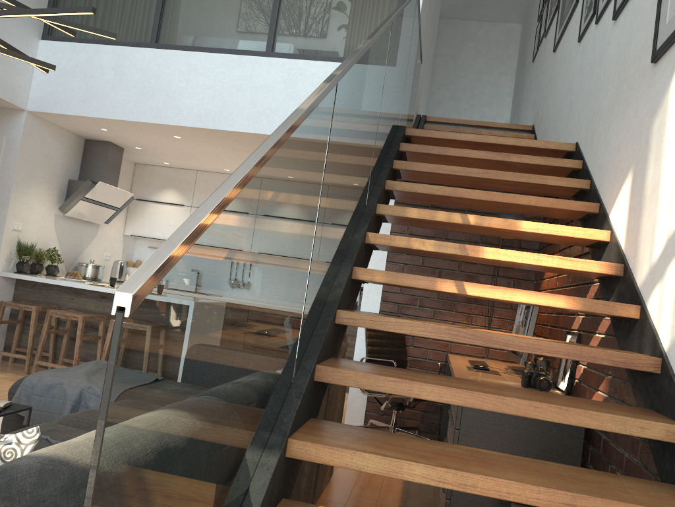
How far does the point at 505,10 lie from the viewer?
28.4ft

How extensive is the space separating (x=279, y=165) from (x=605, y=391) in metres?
1.91

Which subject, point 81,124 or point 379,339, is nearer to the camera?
point 379,339

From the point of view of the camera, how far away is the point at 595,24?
3.61m

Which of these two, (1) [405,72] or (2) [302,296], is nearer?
(2) [302,296]

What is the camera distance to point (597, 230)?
2.70 meters

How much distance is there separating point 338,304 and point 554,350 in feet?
2.49

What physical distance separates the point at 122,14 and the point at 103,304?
2759mm

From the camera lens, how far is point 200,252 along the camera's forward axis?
0.95 meters

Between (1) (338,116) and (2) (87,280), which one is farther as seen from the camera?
(2) (87,280)

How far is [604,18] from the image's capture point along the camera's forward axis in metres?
3.45

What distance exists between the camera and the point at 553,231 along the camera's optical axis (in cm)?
274

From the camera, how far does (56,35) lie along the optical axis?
5.66 meters

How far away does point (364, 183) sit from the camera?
2669mm

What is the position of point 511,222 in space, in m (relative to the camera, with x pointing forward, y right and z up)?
(2.77, 0.82, 0.15)

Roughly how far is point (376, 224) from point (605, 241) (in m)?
1.08

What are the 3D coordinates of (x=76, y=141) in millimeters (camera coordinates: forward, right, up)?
(6392, -2851, 1222)

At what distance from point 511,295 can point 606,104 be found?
150 centimetres

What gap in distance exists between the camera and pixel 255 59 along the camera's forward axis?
5.26 meters

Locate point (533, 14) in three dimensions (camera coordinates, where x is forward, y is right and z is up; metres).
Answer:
(7.47, 2.51, 3.05)

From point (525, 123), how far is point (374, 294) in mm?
3199

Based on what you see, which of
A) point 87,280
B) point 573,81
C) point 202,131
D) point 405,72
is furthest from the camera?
point 87,280

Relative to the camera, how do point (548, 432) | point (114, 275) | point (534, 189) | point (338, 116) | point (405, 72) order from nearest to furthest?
point (338, 116) < point (548, 432) < point (534, 189) < point (405, 72) < point (114, 275)
